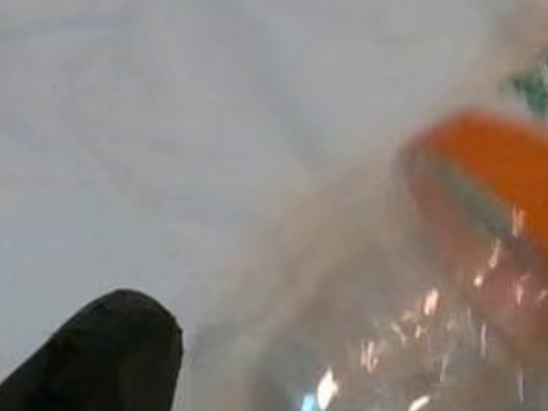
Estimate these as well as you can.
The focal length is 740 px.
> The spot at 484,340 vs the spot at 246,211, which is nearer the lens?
The spot at 484,340
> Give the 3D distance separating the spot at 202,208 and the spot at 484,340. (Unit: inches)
About 2.8 inches
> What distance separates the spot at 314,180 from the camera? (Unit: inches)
About 6.2 inches
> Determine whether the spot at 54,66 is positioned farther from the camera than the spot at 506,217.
Yes
